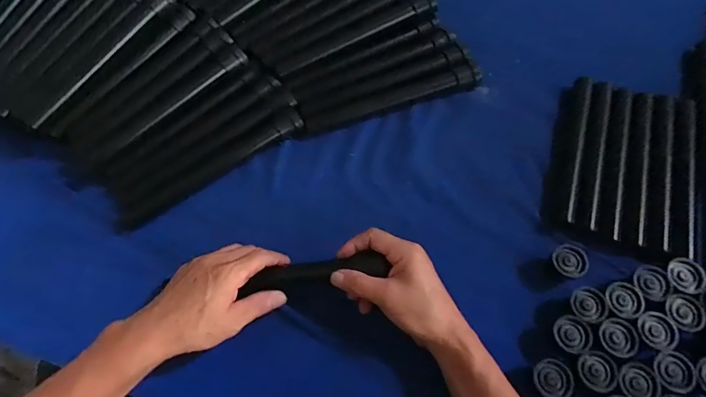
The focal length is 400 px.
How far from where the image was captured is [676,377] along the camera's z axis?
367mm

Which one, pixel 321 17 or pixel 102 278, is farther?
pixel 321 17

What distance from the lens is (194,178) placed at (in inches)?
20.28

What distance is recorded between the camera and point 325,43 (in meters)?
0.56

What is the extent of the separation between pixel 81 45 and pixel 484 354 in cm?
62.0

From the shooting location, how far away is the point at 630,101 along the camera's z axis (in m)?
0.51

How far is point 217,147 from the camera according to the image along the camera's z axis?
52.3cm

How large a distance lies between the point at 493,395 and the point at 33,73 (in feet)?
2.16

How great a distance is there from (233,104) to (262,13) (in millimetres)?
148

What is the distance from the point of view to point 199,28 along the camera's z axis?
563 mm

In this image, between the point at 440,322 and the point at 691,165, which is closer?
the point at 440,322

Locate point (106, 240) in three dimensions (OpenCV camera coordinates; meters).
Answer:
(-0.303, 0.052, 0.492)

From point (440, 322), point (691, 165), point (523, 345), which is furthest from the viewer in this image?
point (691, 165)

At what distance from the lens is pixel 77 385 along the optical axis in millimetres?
314

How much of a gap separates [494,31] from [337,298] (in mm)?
454

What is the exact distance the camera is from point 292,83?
0.55 metres

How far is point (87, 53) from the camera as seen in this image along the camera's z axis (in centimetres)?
53.2

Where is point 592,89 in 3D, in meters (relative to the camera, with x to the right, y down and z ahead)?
(0.310, -0.142, 0.518)

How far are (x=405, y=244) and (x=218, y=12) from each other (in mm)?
437

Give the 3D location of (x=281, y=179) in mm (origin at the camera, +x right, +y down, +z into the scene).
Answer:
(-93, -24, 521)

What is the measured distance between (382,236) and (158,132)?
0.33m

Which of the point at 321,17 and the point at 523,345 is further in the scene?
the point at 321,17

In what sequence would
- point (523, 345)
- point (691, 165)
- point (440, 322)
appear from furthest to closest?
1. point (691, 165)
2. point (523, 345)
3. point (440, 322)
